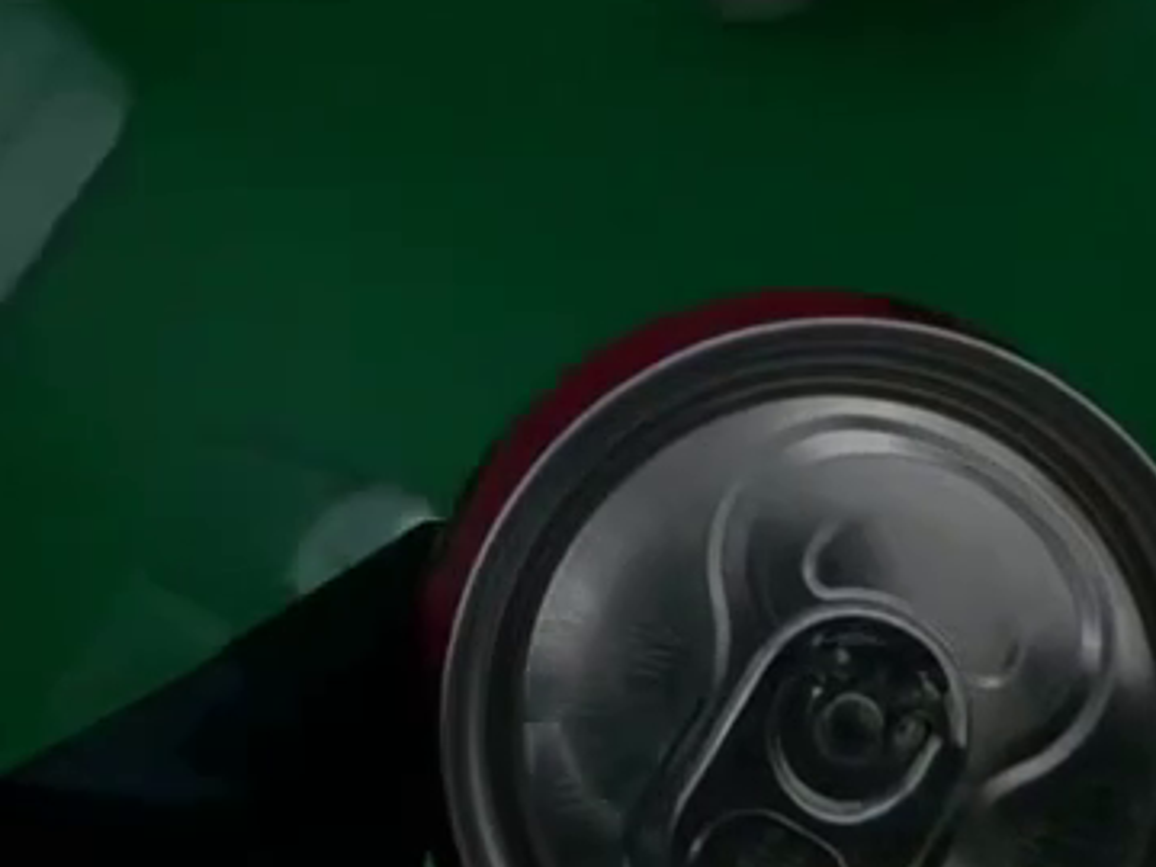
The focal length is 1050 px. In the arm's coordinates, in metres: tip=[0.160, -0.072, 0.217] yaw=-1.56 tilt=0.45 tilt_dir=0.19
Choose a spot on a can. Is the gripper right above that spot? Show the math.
Can: pixel (846, 650)
Going straight down, the gripper lands at: (766, 557)
Offset right in the picture ≈ 0.004 m
Offset up in the picture ≈ -0.001 m
Picture right, in the arm's axes = (cos(yaw), sin(yaw)) = (cos(-1.56), sin(-1.56)) = (0.011, -1.000)
Picture up, in the arm's axes = (-sin(yaw), cos(yaw)) = (1.000, 0.011)
Move = offset right × picture right + offset up × picture up = 0.004 × (0.011, -1.000) + (-0.001) × (1.000, 0.011) = (-0.001, -0.004) m
Goal = tip + move = (0.160, -0.072) + (-0.001, -0.004) = (0.159, -0.076) m
Length of the move = √((-0.001)² + (-0.004)²) = 0.004 m
Lined up (within 0.02 m)? 0.004 < 0.02, so yes
